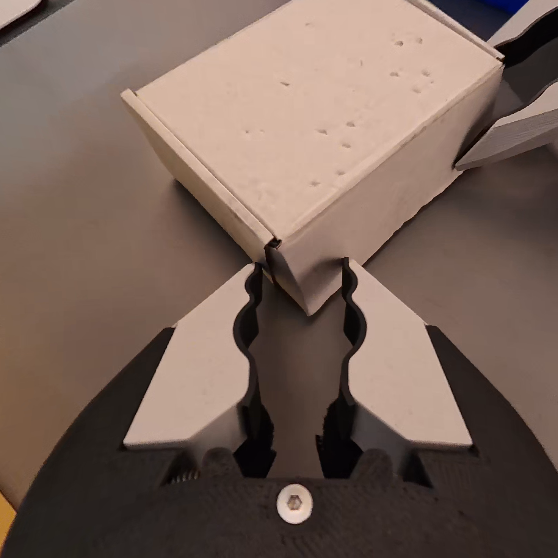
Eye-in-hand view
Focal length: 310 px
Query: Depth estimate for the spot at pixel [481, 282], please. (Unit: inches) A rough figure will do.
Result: 6 inches.
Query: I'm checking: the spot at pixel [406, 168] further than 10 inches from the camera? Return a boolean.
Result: False
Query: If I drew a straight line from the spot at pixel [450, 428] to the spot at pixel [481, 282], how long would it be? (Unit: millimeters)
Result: Best guess: 129 millimeters.
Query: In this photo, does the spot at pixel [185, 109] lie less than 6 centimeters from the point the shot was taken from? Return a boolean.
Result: False
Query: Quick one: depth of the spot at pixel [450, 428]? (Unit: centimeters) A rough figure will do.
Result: Close to 6 centimeters.
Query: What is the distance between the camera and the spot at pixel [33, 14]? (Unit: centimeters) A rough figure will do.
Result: Roughly 28 centimeters.
